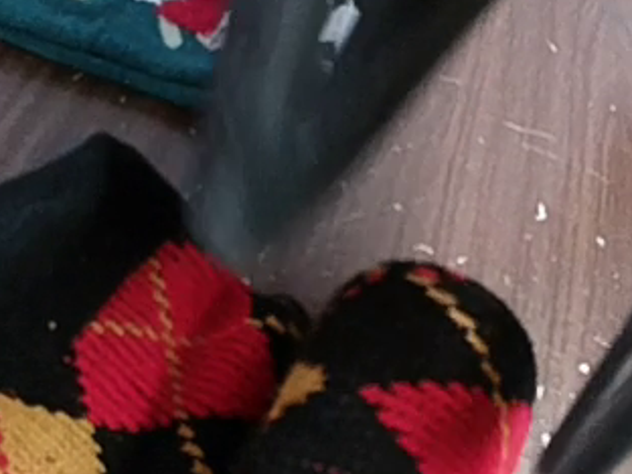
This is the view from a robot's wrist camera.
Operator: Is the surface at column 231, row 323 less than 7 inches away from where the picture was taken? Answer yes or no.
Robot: yes
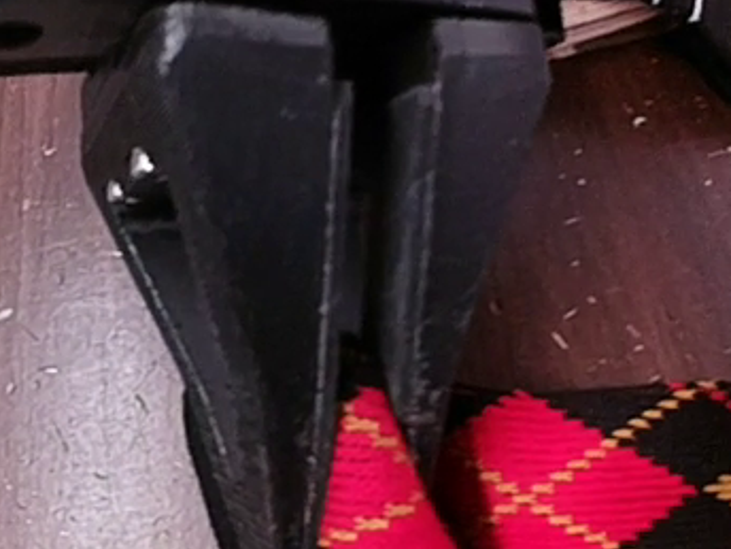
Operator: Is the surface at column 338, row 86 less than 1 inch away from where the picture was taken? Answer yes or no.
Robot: no
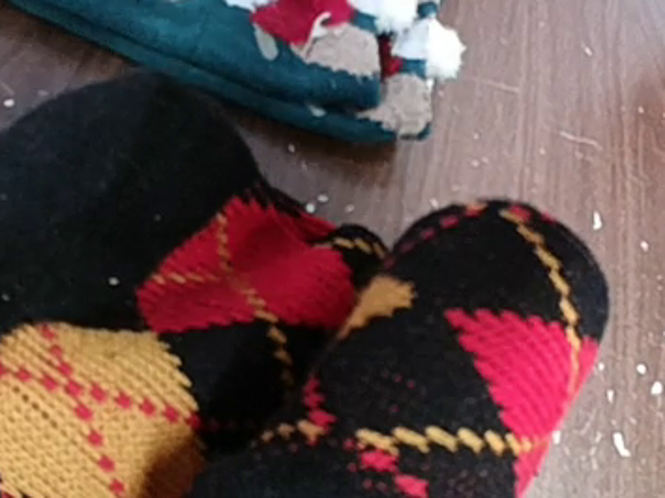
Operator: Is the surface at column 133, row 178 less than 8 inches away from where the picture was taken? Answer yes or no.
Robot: yes
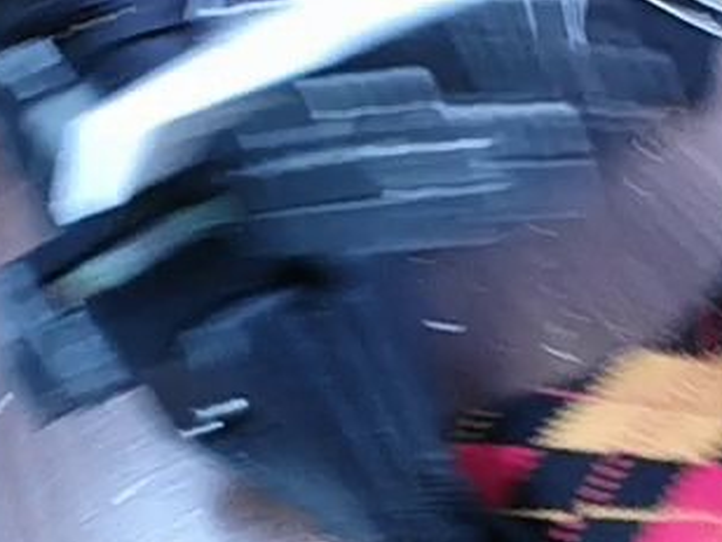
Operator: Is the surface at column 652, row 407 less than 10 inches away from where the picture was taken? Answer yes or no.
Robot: yes
